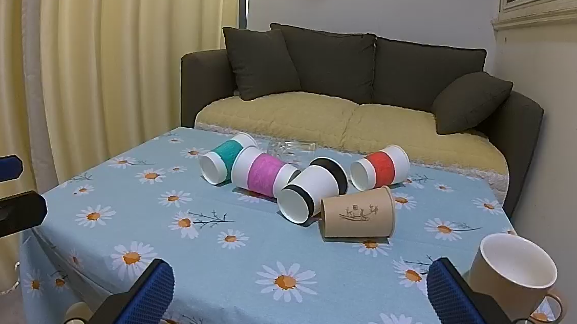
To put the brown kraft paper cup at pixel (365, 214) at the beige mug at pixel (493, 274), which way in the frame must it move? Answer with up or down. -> down
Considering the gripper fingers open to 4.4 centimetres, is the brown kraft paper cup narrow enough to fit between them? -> No.
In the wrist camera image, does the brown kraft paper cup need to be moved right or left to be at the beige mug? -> right
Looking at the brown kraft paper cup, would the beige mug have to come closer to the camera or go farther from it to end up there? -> farther
